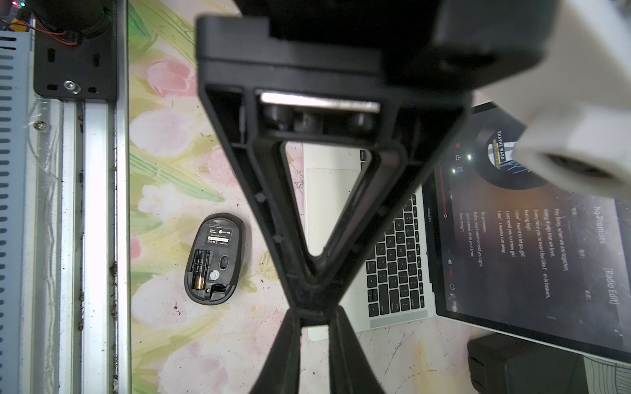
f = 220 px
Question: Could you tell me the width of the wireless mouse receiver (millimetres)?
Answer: approx. 59 millimetres

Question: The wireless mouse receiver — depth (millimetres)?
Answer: approx. 254 millimetres

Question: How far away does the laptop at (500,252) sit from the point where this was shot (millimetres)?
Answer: approx. 304 millimetres

